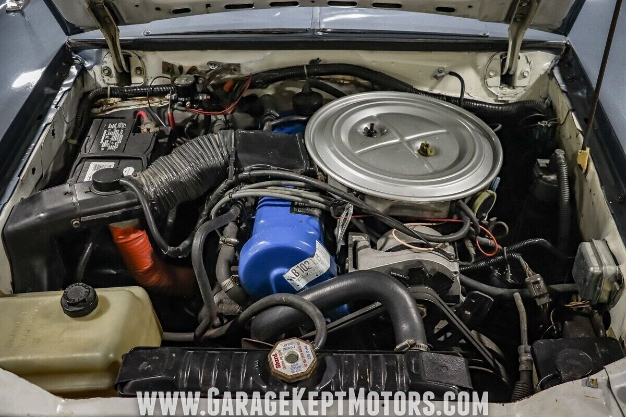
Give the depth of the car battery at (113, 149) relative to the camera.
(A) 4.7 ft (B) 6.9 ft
A
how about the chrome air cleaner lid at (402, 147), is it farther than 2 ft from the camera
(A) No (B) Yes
B
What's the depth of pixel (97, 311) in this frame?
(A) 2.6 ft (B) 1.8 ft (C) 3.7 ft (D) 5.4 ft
C
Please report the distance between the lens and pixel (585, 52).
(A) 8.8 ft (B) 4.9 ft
B
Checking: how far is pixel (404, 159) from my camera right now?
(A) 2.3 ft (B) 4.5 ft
B
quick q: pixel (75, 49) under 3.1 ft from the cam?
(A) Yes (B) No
B
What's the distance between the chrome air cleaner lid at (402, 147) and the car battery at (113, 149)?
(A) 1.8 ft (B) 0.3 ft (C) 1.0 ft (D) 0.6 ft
A
